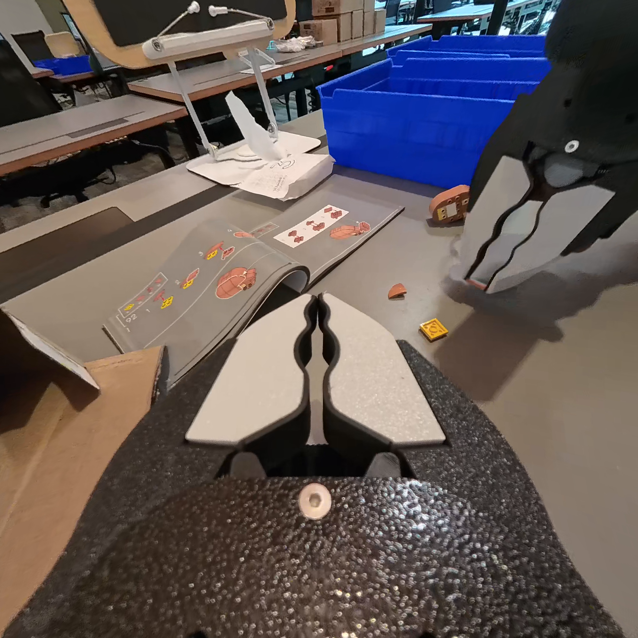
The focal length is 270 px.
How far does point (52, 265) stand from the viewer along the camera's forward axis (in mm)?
335

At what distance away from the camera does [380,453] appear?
0.197 feet

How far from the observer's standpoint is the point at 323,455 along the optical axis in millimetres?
171

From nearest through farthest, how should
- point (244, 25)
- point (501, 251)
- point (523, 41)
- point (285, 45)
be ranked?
point (501, 251)
point (244, 25)
point (523, 41)
point (285, 45)

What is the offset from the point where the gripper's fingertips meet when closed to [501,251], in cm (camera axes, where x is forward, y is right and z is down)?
(13.7, 19.2, -6.0)

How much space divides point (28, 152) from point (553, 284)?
1.783 metres

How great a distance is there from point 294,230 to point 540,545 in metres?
0.328

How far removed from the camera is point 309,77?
179.9cm

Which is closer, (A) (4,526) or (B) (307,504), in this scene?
(B) (307,504)

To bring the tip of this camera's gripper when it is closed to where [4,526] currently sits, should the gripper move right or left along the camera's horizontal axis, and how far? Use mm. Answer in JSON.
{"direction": "left", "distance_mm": 186}

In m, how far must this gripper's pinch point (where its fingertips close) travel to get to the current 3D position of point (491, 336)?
0.160

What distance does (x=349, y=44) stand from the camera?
1978 millimetres

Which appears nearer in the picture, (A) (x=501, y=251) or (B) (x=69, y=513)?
(B) (x=69, y=513)

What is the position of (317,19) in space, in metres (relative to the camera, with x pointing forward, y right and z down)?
(2.080, -0.009, -2.331)

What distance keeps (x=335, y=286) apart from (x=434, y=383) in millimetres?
198

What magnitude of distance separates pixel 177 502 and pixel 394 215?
350 millimetres

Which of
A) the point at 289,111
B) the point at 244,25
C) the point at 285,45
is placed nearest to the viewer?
the point at 244,25

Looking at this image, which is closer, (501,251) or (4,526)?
(4,526)

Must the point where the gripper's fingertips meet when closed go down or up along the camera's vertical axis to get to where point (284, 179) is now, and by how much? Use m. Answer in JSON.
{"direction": "up", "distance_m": 0.186}

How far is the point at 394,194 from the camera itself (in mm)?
372

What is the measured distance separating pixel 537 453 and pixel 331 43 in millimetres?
2892

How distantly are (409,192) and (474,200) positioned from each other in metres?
0.189

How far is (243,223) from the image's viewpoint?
0.361 m

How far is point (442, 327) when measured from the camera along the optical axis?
22.0 cm

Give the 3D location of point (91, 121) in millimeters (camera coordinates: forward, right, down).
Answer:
(1348, -1146, -995)

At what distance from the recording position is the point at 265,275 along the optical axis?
9.09 inches

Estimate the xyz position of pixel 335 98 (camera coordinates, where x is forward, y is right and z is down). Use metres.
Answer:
(0.373, 0.022, -0.307)
